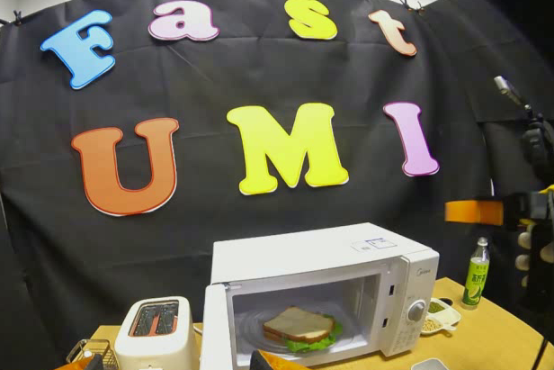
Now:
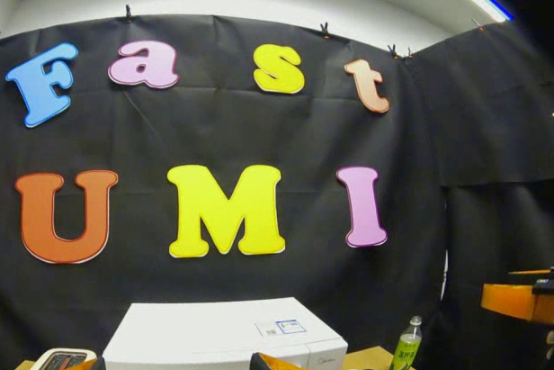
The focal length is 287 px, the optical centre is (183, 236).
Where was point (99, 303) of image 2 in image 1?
[173, 251]
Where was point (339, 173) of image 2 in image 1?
[386, 108]
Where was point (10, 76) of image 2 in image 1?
[45, 46]
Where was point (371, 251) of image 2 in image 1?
[426, 180]
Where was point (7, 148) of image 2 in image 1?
[56, 112]
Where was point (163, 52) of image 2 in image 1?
[198, 9]
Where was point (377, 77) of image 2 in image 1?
[399, 25]
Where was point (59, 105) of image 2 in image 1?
[104, 65]
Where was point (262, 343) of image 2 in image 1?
[359, 259]
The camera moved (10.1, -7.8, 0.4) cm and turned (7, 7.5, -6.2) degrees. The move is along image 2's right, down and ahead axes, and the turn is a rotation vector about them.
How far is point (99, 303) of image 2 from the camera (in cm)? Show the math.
Match in image 1: (173, 251)
Lens distortion: too large to triangulate
Estimated depth ≈ 74.4 cm
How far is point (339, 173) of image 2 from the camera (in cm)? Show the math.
Match in image 1: (386, 108)
Lens distortion: too large to triangulate
Estimated depth ≈ 78.3 cm
